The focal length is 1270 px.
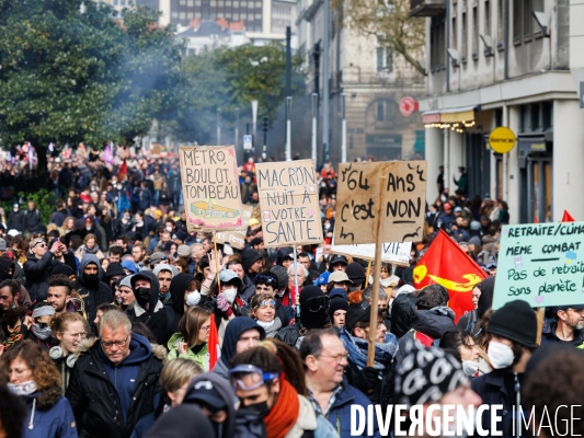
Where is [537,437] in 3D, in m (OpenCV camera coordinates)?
(0.84, 0.75, 4.36)

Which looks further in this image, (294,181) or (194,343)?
(294,181)

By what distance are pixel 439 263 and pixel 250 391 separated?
8417 millimetres

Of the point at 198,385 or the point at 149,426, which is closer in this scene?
the point at 198,385

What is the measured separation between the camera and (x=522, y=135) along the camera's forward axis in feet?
94.6

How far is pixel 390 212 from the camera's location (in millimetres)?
8711

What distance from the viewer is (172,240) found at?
18568 mm

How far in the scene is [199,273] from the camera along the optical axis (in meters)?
13.0

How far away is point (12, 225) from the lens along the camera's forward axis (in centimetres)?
2674

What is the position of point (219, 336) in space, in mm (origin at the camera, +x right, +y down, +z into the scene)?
(-528, 860, 9272)

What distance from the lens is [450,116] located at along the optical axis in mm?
35763

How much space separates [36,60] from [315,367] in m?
33.2

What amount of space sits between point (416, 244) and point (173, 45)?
26201 millimetres

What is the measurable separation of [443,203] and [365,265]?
38.3 ft

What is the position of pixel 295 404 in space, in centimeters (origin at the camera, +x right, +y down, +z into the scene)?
(1, 78, 533)

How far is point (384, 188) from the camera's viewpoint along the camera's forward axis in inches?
334

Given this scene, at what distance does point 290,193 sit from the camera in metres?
11.9

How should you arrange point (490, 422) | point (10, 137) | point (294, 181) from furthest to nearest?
point (10, 137)
point (294, 181)
point (490, 422)

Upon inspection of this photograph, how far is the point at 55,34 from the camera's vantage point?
37772 millimetres

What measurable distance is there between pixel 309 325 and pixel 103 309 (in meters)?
1.44

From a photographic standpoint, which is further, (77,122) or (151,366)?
(77,122)

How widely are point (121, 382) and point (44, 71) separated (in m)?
31.5

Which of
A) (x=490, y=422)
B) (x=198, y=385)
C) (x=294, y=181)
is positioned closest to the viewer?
(x=198, y=385)
